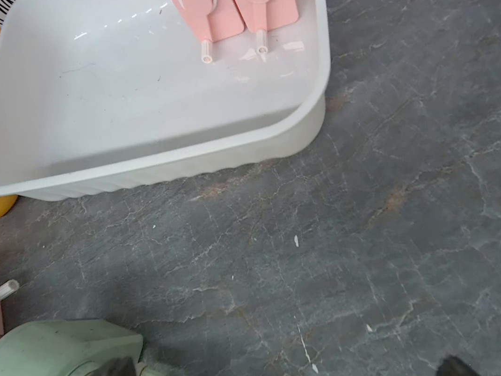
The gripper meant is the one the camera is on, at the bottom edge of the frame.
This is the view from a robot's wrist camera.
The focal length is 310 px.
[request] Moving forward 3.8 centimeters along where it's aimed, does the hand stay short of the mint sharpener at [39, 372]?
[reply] yes
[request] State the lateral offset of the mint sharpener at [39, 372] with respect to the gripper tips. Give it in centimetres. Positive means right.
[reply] -15.3
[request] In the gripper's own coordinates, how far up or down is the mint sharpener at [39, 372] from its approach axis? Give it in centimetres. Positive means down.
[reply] 9.1
